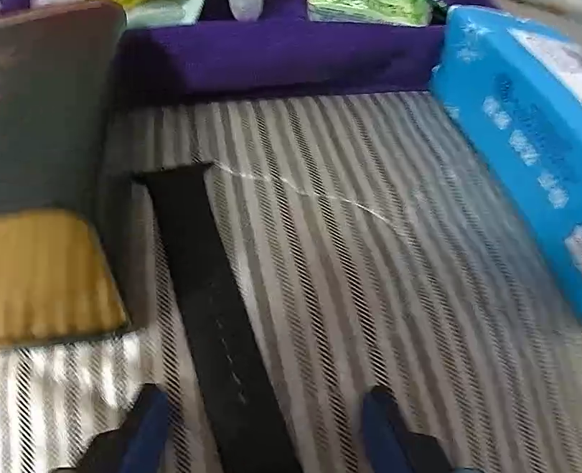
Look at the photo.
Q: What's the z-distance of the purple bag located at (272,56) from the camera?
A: about 19.1 cm
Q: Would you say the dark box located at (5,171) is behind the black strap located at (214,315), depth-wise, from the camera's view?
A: nope
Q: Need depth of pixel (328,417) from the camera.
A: about 12.2 cm
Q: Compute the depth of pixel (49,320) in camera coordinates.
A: about 11.3 cm
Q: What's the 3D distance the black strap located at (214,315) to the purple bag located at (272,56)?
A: about 12.2 cm
